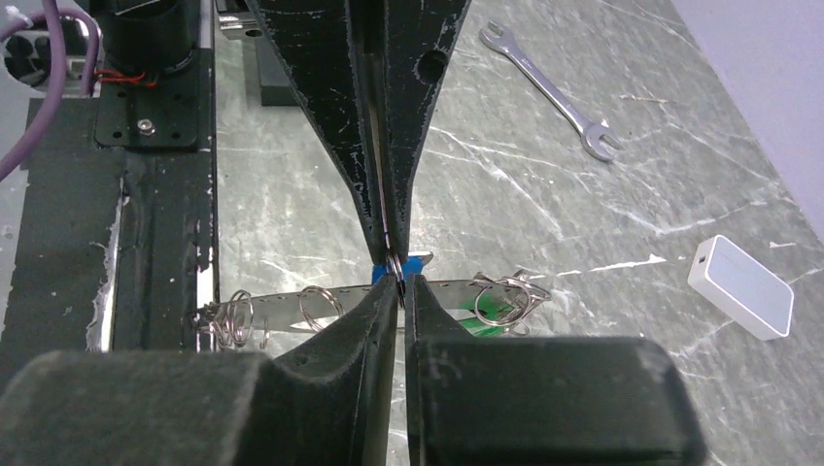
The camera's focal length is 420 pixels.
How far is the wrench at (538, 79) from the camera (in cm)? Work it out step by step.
True size ≈ 20.5 cm
Endpoints: (485, 27), (603, 144)
Size in pixels = √((603 − 485)² + (144 − 27)²) = 166 px
Depth = focal length × true size / size in pixels = 420 × 20.5 / 166 = 51.9 cm
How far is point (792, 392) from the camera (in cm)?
41.8
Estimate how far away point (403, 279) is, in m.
0.155
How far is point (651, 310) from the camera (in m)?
0.412
